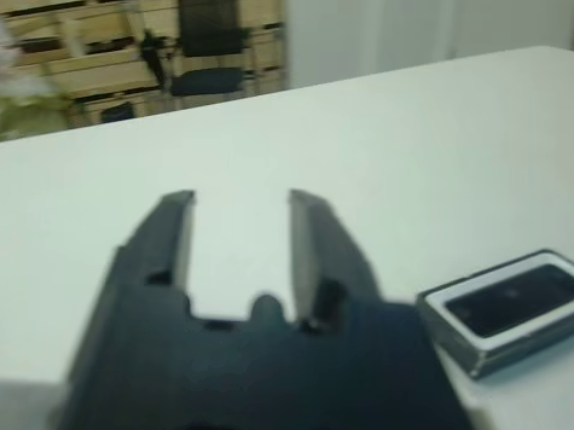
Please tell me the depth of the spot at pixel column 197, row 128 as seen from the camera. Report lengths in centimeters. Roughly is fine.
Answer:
56
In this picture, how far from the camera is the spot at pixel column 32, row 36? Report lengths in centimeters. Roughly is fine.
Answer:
220
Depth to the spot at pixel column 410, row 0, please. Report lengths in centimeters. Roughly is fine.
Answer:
258
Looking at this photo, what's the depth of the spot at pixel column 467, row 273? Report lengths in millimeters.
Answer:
268
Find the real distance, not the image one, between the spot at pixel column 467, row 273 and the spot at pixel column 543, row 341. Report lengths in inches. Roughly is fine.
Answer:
3
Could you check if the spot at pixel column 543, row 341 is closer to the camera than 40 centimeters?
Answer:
yes
